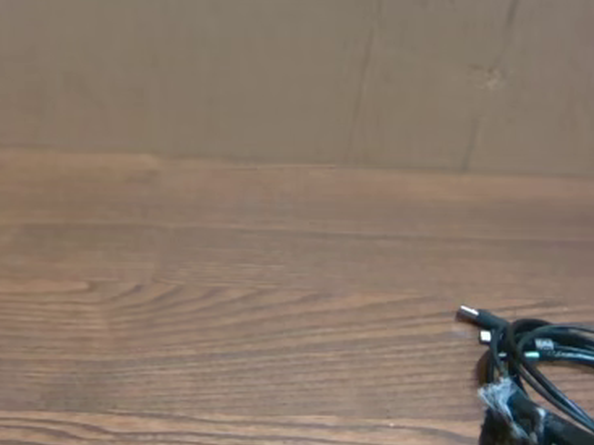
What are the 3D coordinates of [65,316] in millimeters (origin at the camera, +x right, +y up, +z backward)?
(-160, -65, -346)

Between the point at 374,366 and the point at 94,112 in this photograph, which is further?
the point at 94,112

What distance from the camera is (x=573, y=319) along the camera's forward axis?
42.1 centimetres

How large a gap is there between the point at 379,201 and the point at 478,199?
11.3 cm

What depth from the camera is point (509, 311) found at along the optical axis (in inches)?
16.55

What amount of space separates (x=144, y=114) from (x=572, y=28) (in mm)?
467

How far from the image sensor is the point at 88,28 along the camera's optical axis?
51.5cm

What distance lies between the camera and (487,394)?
0.340m

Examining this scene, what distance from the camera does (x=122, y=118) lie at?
0.566 m

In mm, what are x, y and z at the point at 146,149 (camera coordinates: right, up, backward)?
(-173, 84, -589)

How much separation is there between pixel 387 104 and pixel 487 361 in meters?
0.331

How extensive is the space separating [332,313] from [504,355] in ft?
0.373

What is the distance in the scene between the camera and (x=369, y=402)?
1.054 feet

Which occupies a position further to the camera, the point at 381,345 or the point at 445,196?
the point at 445,196

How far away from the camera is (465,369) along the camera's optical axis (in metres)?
0.358

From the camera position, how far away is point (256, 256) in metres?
0.442

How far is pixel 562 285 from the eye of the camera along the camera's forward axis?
0.463 meters

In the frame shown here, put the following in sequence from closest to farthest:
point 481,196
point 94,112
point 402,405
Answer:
point 402,405
point 94,112
point 481,196

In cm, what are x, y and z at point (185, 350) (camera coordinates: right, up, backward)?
(-7.3, -8.3, -33.6)

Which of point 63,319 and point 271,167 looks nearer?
point 63,319

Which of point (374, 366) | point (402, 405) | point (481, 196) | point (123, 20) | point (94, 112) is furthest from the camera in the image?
point (481, 196)

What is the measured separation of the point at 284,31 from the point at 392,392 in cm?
37.9

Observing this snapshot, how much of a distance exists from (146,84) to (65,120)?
0.101 metres
